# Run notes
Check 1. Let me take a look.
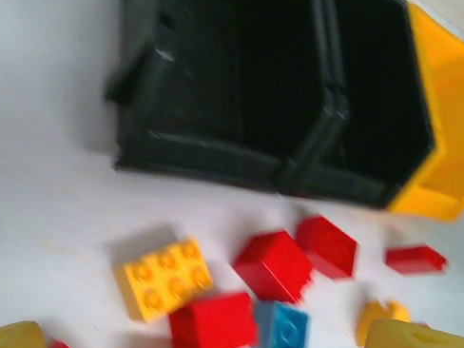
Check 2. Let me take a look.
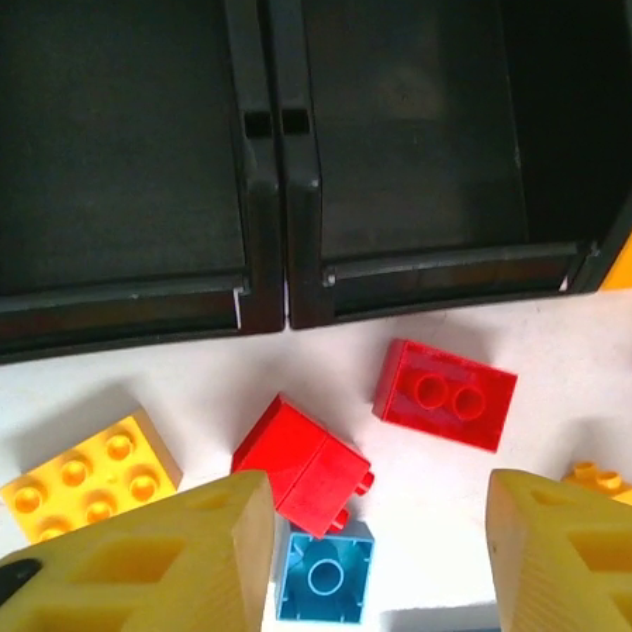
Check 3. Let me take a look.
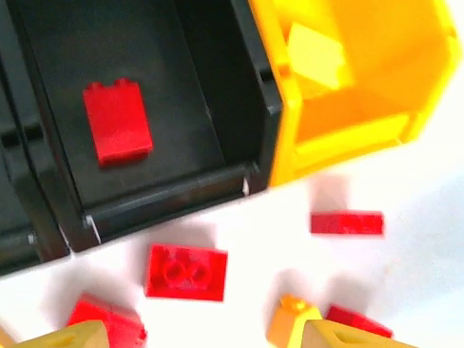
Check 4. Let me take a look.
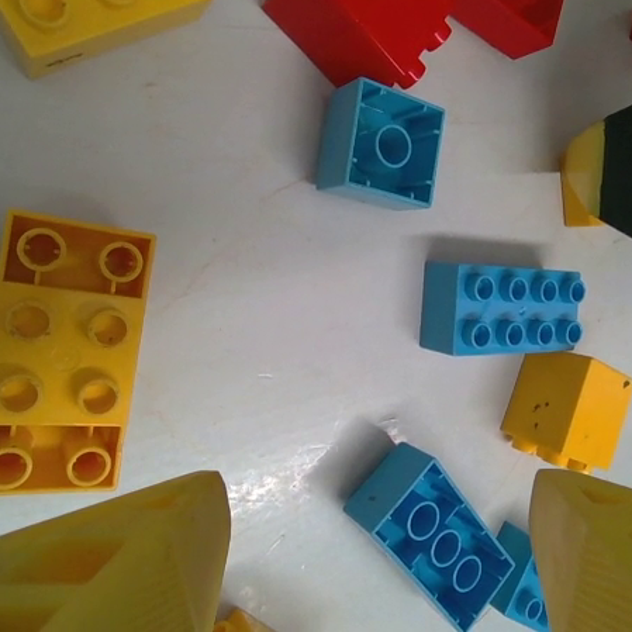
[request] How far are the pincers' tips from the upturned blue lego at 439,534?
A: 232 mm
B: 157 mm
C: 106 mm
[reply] C
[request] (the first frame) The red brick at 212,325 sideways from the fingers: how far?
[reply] Right by 5 mm
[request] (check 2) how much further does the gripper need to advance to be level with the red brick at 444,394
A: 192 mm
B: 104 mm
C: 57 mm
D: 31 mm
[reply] B
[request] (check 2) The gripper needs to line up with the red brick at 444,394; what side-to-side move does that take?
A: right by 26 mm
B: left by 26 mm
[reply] A
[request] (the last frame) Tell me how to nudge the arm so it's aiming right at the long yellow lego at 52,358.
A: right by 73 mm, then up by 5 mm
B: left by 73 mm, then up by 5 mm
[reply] B
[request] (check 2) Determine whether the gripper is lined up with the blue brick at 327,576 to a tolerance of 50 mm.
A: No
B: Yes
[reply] A
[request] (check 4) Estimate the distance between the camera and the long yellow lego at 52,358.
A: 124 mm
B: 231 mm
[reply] A
